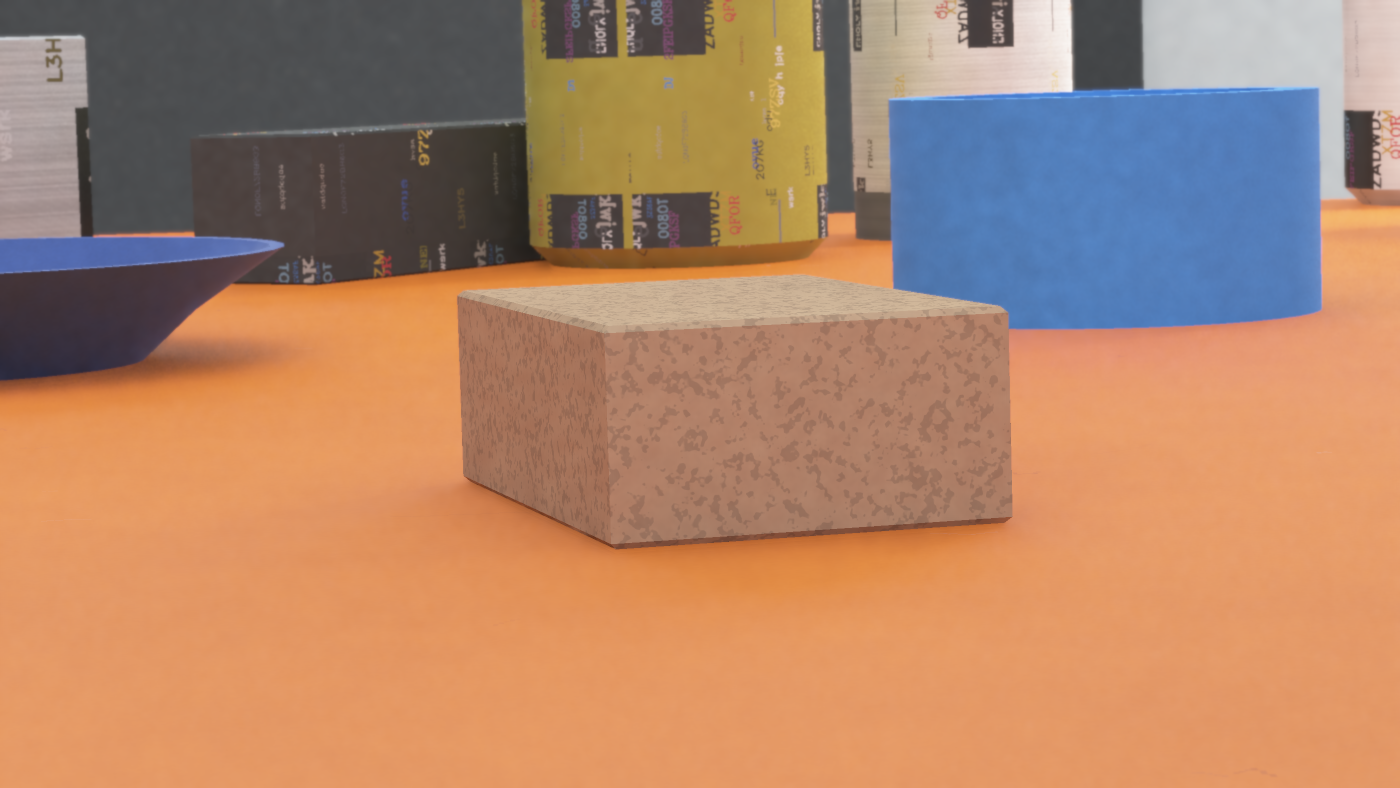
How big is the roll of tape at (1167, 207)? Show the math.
True size ≈ 9.2 cm
Endpoints: (891, 214), (1320, 204)
Apparent size = sqrt((1320 - 891)^2 + (214 - 204)^2) = 429 px
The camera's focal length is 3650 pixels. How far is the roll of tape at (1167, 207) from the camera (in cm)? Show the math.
Distance from the camera = focal length * true size / apparent size = 3650 * 9.2 / 429 = 78.3 cm
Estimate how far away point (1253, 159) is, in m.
0.761
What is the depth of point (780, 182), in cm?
101.6
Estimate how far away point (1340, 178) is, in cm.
335.1
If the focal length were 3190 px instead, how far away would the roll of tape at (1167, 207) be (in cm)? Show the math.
Distance from the camera = focal length * true size / apparent size = 3190 * 9.2 / 429 = 68.4 cm
